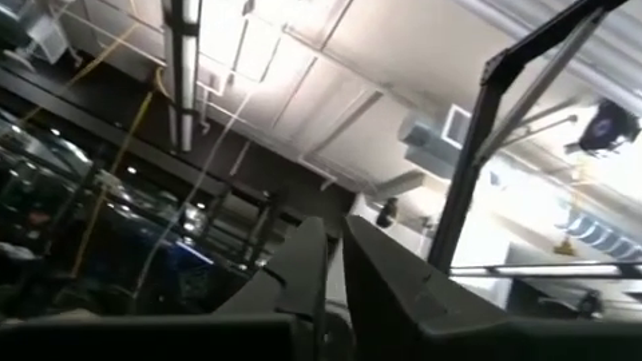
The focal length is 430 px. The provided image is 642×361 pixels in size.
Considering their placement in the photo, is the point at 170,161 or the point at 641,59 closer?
the point at 641,59

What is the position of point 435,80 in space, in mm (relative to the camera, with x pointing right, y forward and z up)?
(792, 3035, 696)

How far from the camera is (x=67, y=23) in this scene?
13.662 feet

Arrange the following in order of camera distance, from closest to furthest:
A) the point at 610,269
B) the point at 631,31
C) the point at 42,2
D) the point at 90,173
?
1. the point at 631,31
2. the point at 610,269
3. the point at 42,2
4. the point at 90,173

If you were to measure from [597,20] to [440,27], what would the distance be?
2072mm

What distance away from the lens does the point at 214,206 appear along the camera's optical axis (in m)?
4.711

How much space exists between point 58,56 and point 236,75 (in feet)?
6.949

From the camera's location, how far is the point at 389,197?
16.244 ft

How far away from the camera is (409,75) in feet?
10.147

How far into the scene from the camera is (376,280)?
76 mm

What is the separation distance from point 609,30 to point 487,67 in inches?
45.67

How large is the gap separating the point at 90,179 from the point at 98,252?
2.476ft

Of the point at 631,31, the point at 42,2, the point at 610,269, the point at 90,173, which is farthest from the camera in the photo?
the point at 90,173

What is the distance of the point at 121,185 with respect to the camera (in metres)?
4.377

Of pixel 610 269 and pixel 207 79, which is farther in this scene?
pixel 207 79

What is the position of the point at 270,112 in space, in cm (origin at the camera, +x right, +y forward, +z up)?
(-51.5, 437.0, 68.8)

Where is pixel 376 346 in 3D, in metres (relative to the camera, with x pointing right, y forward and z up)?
(0.010, 0.079, -0.030)

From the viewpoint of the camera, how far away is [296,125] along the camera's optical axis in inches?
174.46

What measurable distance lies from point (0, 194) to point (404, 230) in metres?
4.170

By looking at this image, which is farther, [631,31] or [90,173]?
[90,173]

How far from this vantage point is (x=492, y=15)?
1732 mm

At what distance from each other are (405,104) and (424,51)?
2.114 feet

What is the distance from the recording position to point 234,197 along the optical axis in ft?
15.854
